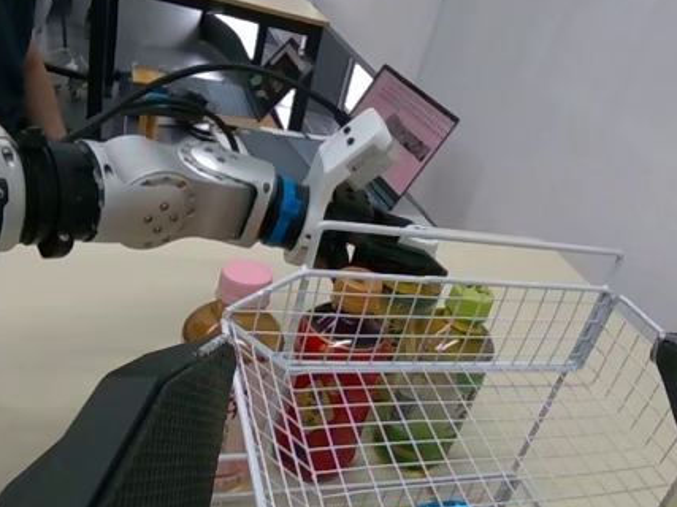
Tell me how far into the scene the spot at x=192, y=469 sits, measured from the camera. From the viewpoint of this photo, the spot at x=192, y=469 is 81 millimeters away.
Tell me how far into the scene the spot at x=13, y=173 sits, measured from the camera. From the viewpoint of this photo, the spot at x=13, y=173 is 320 millimeters away.
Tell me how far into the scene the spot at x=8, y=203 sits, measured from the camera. From the viewpoint of this photo, the spot at x=8, y=203 is 320 millimeters away.
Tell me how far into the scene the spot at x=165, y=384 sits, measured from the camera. From the viewpoint of this photo, the spot at x=165, y=384 is 75 millimeters away.
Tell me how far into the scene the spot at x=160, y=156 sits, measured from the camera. From the viewpoint of this photo, the spot at x=160, y=156 is 370 millimeters away.
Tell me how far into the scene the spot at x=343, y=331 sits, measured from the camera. From the viewpoint of this photo, the spot at x=343, y=331 is 373 millimeters away.
